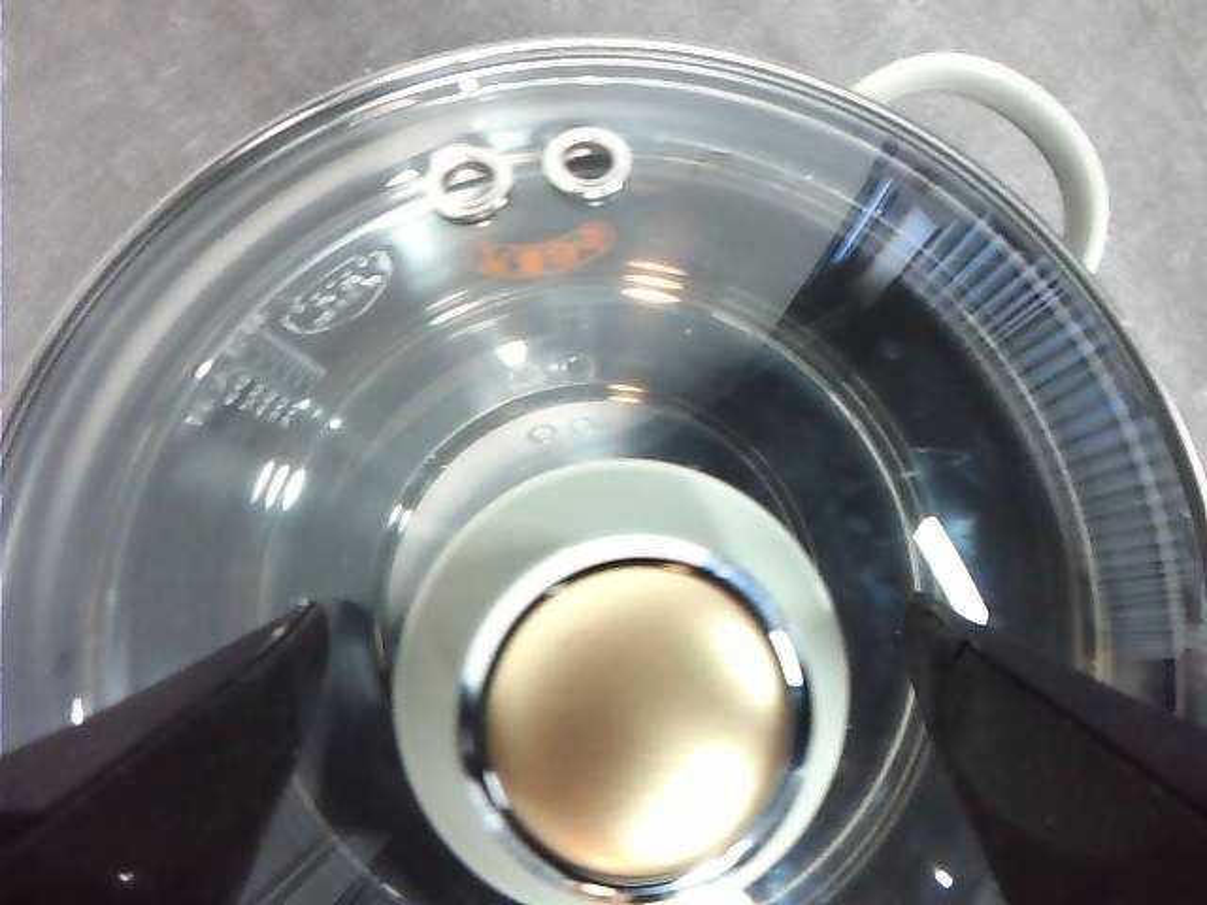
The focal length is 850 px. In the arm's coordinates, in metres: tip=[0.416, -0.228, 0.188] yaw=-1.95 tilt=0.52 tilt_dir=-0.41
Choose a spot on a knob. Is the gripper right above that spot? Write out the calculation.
Knob: pixel (632, 700)
Where the gripper would land: (617, 626)
Error right in the picture ≈ 0.001 m
Error up in the picture ≈ -0.008 m
Picture right, in the arm's axes = (cos(yaw), sin(yaw)) = (cos(-1.95), sin(-1.95)) = (-0.370, -0.929)
Picture up, in the arm's axes = (-sin(yaw), cos(yaw)) = (0.929, -0.370)
Move = error right × picture right + error up × picture up = 0.001 × (-0.370, -0.929) + (-0.008) × (0.929, -0.370) = (-0.008, 0.002) m
Goal = tip + move = (0.416, -0.228) + (-0.008, 0.002) = (0.408, -0.226) m
Length of the move = √((-0.008)² + 0.002²) = 0.008 m
Lined up (within 0.02 m)? 0.008 < 0.02, so yes
